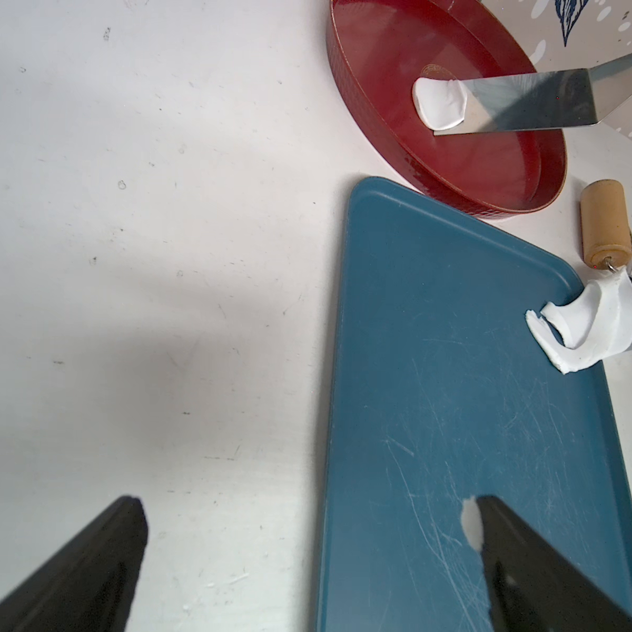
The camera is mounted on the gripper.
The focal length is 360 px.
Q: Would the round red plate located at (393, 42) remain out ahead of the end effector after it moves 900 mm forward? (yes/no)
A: No.
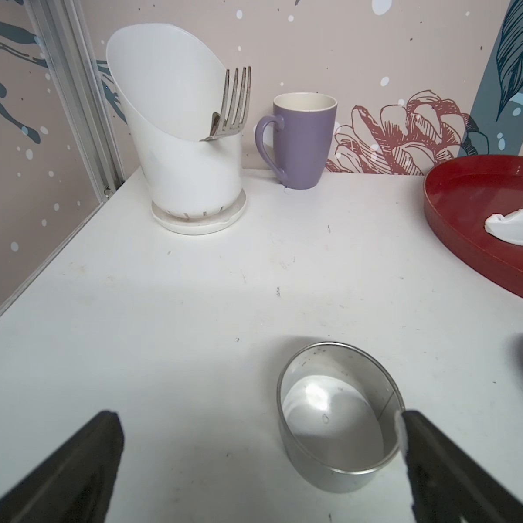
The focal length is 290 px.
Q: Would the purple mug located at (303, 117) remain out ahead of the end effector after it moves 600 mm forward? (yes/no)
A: No.
